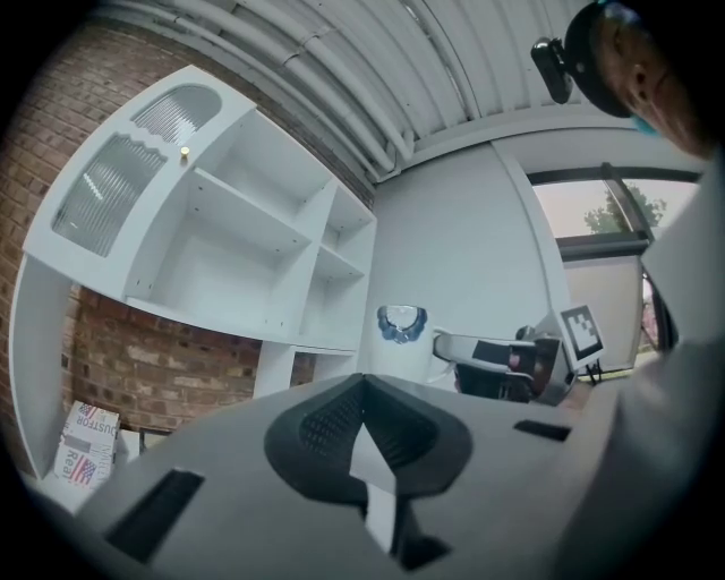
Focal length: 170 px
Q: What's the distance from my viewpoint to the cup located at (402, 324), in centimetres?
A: 17.0 cm from the camera.
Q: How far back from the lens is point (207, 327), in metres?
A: I'd estimate 0.290 m.
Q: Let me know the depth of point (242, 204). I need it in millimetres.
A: Maybe 375 mm.
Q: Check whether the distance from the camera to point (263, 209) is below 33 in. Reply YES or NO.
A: YES
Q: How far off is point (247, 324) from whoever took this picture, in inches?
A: Roughly 21.9 in.
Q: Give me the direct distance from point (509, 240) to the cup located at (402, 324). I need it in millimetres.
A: Around 945 mm.
